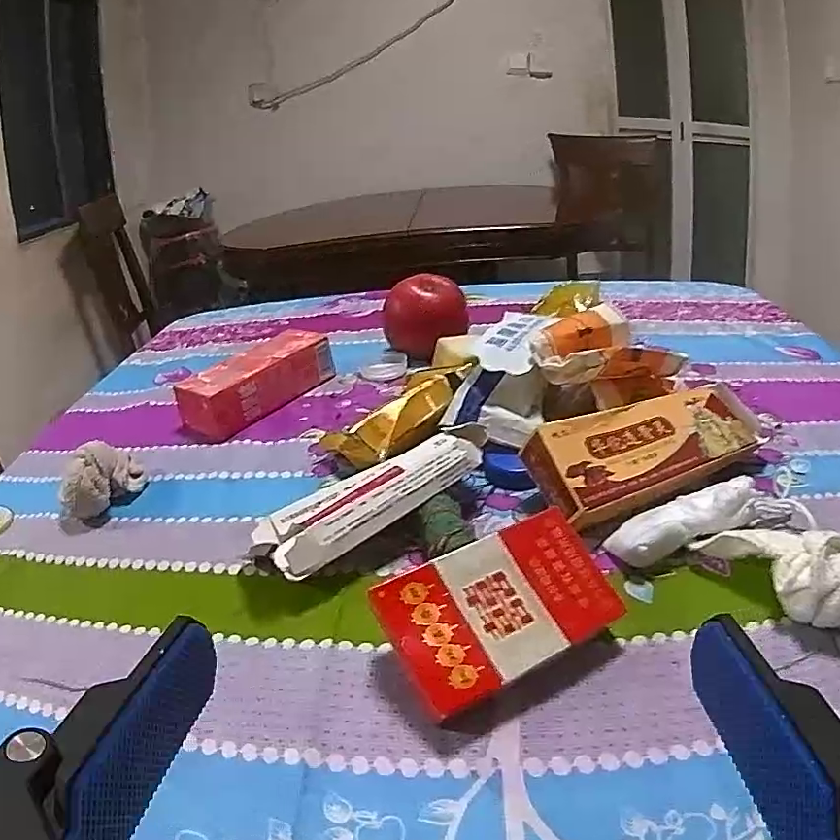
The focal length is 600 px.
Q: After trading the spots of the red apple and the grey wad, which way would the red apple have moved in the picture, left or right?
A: Left
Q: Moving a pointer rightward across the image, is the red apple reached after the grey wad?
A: Yes
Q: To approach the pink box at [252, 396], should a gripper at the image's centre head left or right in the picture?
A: Left
